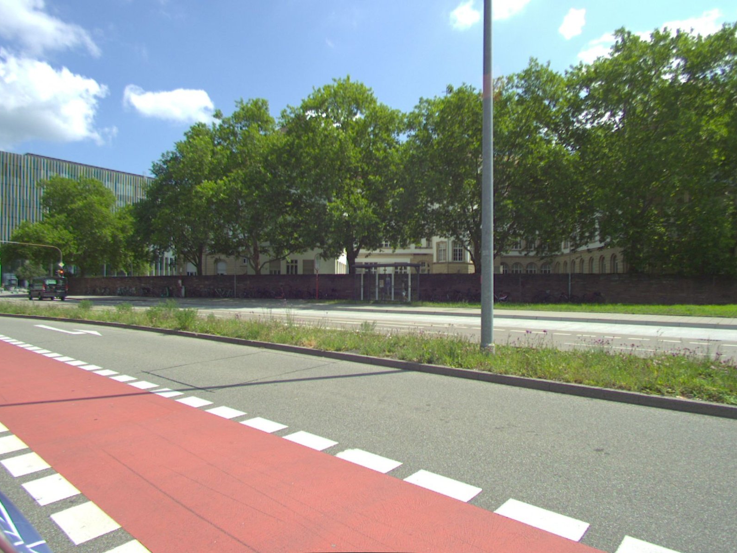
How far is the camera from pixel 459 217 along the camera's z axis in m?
32.4

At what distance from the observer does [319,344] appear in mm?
8940

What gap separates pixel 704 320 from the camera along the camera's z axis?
16370 mm

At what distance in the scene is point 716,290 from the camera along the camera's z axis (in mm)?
32792

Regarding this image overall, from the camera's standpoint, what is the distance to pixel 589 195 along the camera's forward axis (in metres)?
31.6

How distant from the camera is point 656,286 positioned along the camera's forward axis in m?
33.4

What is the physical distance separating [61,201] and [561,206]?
6172cm

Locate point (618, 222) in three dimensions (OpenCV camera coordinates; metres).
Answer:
(16.00, -3.35, 29.62)

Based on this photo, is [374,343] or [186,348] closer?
[374,343]

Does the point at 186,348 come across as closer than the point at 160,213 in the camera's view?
Yes

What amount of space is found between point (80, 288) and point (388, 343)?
206ft

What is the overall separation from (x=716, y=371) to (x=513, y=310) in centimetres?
1730

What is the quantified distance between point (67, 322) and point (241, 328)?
823 cm

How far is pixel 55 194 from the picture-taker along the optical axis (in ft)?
207

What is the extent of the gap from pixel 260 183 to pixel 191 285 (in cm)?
1682

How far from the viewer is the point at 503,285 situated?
3574cm

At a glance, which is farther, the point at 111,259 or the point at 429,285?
the point at 111,259

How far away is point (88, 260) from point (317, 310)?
52.3 m

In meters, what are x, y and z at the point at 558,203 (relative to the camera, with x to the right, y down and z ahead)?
(12.47, -4.65, 30.43)

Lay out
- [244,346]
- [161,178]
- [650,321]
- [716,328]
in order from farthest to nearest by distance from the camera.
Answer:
[161,178], [650,321], [716,328], [244,346]

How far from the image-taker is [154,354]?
9392 mm

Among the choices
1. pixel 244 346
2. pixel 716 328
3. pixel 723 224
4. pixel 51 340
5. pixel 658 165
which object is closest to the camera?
pixel 244 346

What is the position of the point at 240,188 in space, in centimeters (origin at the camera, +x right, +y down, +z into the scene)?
(-1004, -670, 3573)
